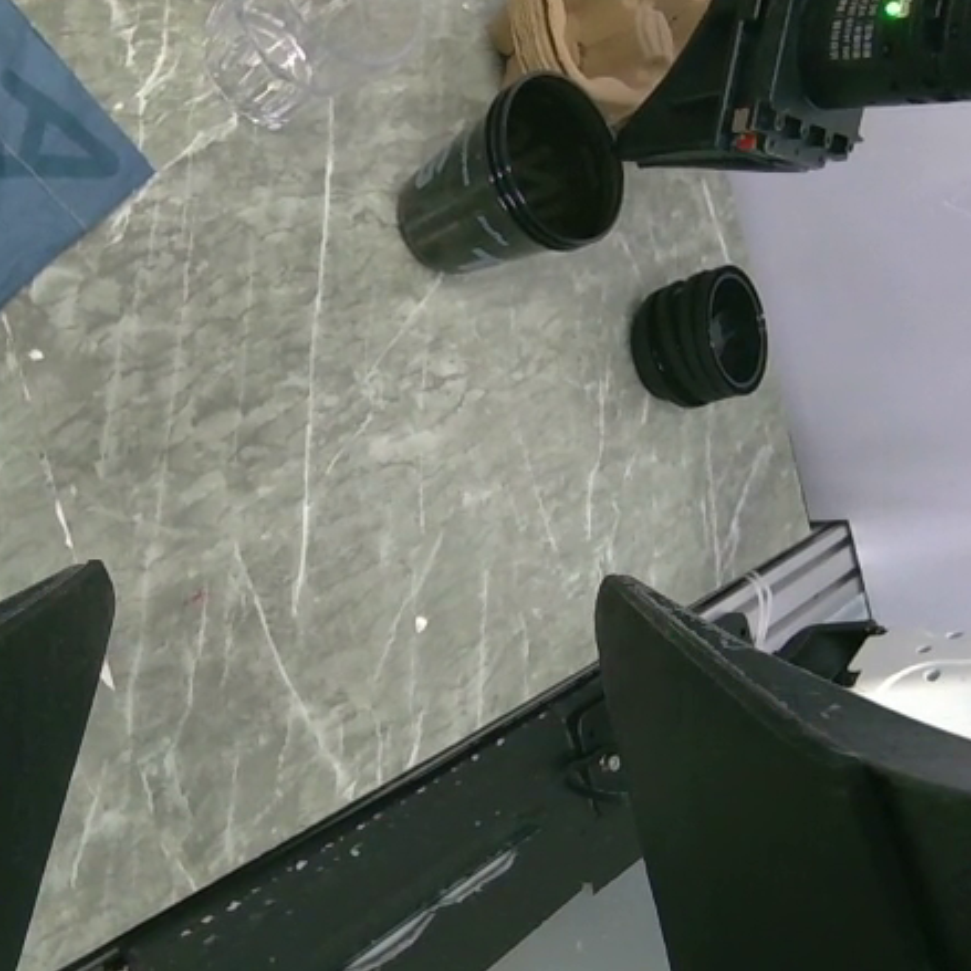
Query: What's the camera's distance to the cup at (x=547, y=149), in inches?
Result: 19.0 in
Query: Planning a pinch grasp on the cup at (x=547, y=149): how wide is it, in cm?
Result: 8.1 cm
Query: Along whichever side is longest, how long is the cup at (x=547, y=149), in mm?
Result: 119 mm
